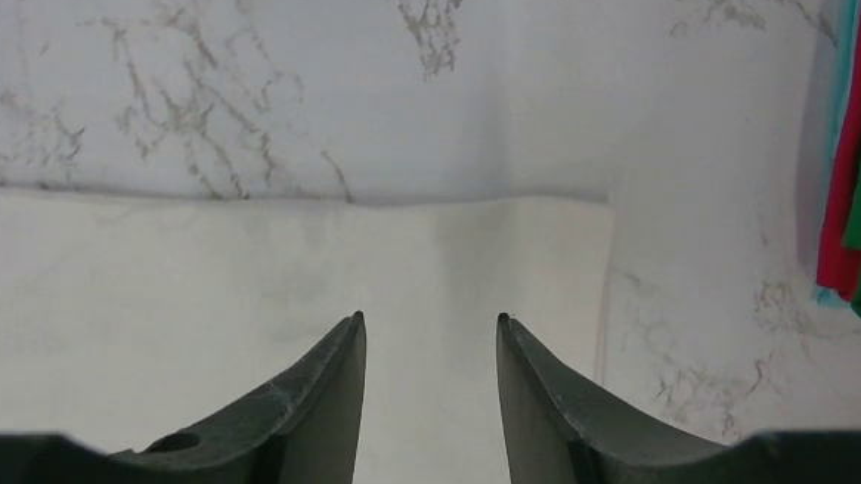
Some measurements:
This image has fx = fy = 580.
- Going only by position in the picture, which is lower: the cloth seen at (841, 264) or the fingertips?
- the fingertips
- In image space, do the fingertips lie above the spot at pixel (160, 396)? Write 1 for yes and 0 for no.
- 1
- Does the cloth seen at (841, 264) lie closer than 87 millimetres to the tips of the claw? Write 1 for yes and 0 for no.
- 0
